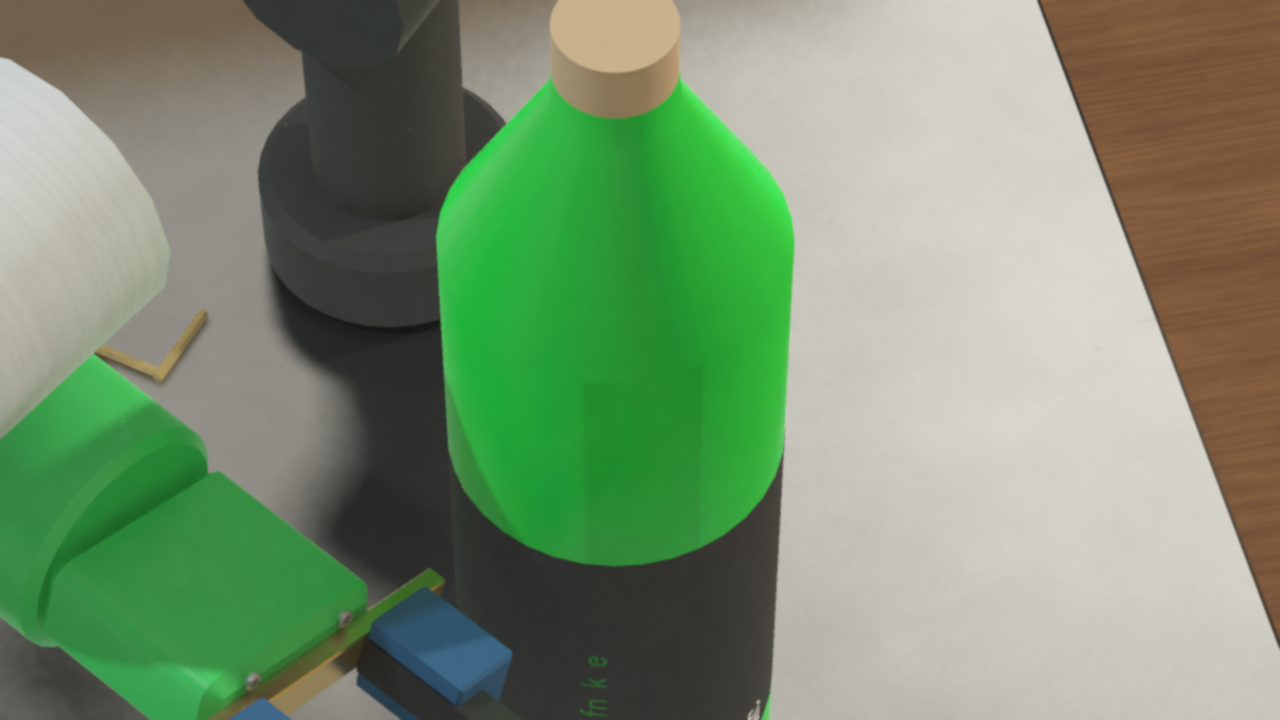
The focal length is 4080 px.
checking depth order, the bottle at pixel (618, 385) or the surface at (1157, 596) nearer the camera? The bottle at pixel (618, 385)
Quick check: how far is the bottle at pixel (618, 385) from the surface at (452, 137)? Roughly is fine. 0.3 m
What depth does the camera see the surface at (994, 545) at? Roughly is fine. 1.2 m
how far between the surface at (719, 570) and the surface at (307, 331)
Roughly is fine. 0.3 m
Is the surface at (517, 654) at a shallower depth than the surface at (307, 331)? Yes
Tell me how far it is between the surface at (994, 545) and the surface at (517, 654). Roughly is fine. 0.2 m
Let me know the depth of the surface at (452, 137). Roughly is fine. 1.2 m
